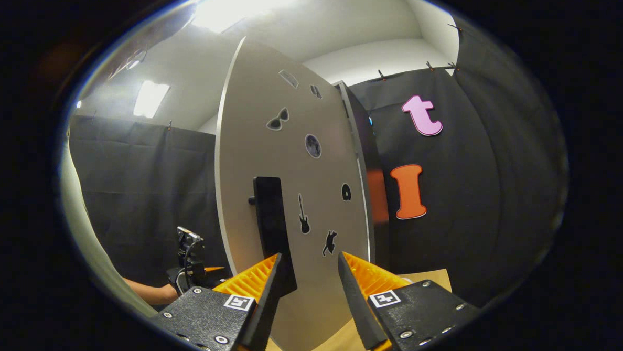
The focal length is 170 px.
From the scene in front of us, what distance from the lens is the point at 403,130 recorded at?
0.767m

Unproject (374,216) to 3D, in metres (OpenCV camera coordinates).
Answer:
(0.173, 0.128, 0.427)

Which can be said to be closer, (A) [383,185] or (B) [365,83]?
(A) [383,185]

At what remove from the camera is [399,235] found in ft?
2.433

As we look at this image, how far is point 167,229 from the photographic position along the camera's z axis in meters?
0.874

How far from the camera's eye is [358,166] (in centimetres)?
44.2

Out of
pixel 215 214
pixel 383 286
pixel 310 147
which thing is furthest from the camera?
pixel 215 214

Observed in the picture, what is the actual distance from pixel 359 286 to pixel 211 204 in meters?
1.624

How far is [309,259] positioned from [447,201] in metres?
0.785

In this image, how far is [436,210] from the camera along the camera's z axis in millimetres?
645

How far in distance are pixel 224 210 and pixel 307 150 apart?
0.533ft

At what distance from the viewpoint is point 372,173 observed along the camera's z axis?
0.486 meters

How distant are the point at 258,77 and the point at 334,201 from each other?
0.847ft

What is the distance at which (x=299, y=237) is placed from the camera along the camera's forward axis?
0.642ft

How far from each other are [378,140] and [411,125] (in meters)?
0.212

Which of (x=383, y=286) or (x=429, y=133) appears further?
(x=429, y=133)

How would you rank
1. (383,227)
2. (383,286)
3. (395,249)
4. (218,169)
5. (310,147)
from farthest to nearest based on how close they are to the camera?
(395,249) > (383,227) > (310,147) > (218,169) > (383,286)

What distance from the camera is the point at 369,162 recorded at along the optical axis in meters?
0.480

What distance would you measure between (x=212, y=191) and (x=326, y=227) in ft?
4.887

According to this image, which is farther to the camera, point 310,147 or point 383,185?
point 383,185

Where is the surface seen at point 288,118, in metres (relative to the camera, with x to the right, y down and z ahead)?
(-0.033, -0.095, 0.231)

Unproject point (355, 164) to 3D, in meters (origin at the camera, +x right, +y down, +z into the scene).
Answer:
(0.117, -0.033, 0.431)

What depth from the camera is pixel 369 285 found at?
0.084 meters
